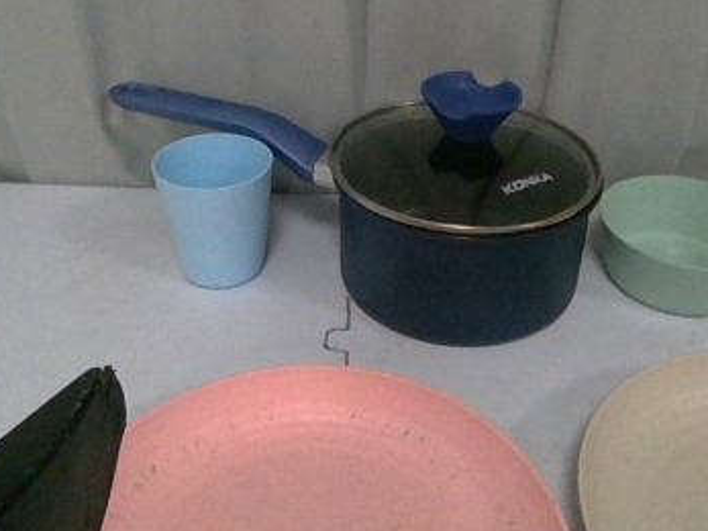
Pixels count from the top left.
fingers-to-pink plate @ (327, 521) vertical offset, tool frame (inches): down: 10.0
the pink plate @ (327, 521) horizontal offset from tool tip (inches): left: 1.0
the pink plate @ (327, 521) approach depth from the jaw tips (inches): 7.2
